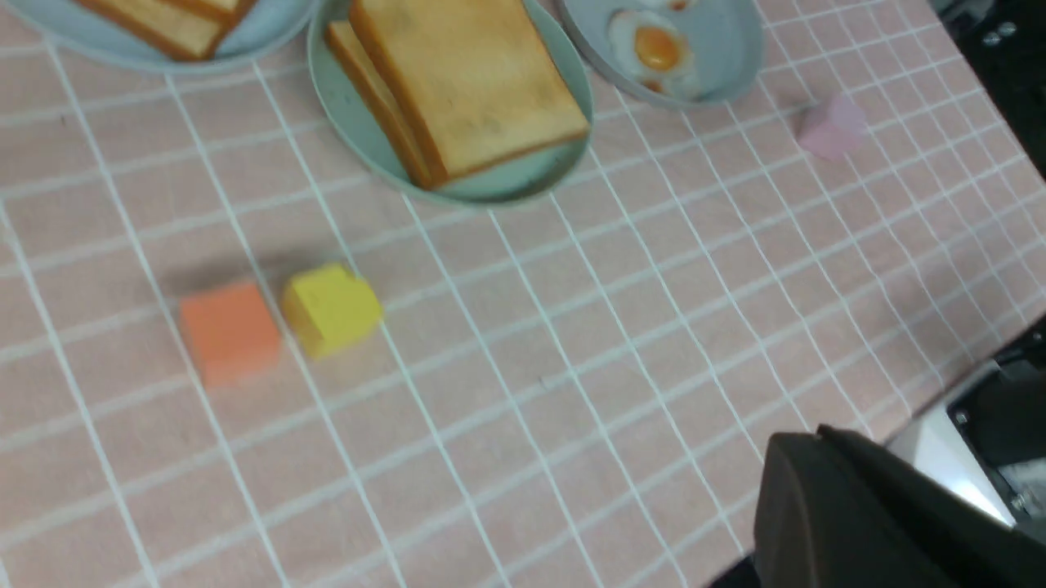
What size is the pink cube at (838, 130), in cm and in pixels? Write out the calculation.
Actual size: about 4.8 cm
Endpoints: (808, 112), (859, 143)
Size in pixels = sqrt((859 - 808)^2 + (143 - 112)^2) = 60 px
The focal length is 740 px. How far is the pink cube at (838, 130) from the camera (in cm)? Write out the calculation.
Depth = focal length * actual size / size in pixels = 740 * 4.8 / 60 = 59.2 cm
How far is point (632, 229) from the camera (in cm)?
50.1
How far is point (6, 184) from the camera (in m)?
0.34
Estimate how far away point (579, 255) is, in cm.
47.4
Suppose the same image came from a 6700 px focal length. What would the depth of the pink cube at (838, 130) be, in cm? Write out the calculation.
Depth = focal length * actual size / size in pixels = 6700 * 4.8 / 60 = 536.0 cm
